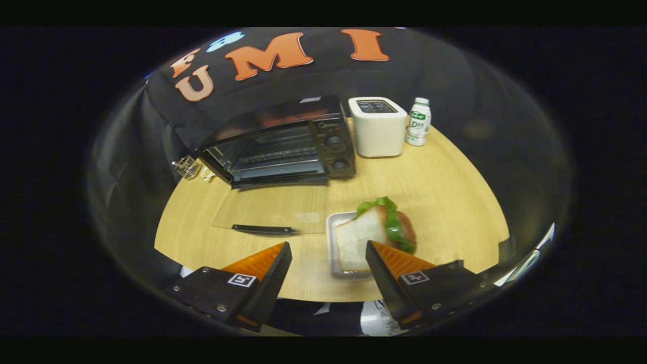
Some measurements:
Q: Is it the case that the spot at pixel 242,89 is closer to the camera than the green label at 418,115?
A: No
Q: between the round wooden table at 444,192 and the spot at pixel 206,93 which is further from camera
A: spot at pixel 206,93
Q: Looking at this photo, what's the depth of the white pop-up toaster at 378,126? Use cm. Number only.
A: 33.7
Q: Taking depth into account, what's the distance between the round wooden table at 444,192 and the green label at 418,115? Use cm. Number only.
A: 25.5
